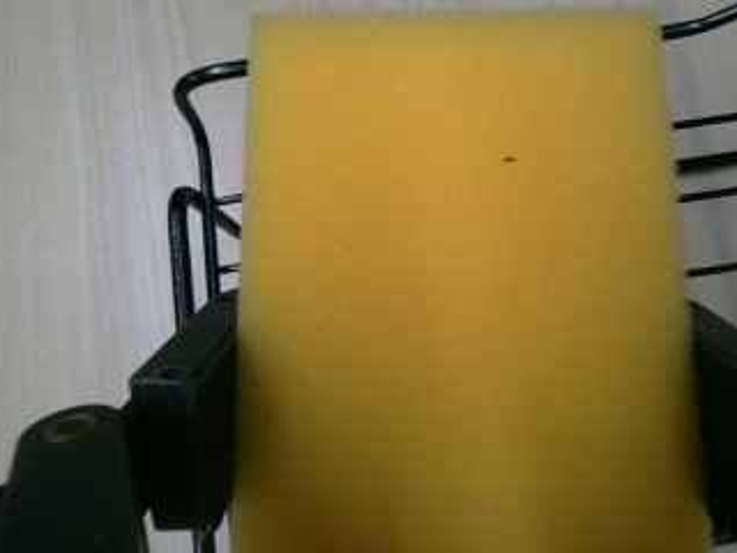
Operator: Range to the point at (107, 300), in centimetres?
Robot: 16.3 centimetres
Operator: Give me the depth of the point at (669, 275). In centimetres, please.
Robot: 7.1 centimetres
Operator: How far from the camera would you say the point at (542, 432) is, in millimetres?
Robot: 69 millimetres
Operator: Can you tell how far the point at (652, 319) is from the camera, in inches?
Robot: 2.8 inches
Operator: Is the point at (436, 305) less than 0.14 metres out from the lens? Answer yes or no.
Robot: yes
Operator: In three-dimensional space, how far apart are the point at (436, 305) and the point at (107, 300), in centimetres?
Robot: 13.0 centimetres
